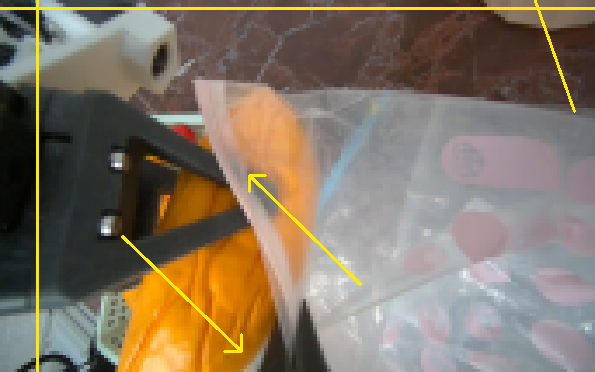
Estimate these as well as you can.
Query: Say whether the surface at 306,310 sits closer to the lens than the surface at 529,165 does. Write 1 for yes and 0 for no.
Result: 1
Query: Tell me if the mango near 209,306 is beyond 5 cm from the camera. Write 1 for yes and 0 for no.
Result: 1
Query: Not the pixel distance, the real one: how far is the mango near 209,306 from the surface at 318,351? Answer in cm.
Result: 5.4
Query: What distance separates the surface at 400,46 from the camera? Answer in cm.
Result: 26.5
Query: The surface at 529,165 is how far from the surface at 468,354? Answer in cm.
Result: 18.3
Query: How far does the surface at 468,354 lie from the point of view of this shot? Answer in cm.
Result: 20.5
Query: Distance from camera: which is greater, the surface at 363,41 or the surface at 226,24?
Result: surface at 226,24
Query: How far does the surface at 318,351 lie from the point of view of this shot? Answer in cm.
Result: 6.5
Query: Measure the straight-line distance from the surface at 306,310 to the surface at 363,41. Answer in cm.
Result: 31.9
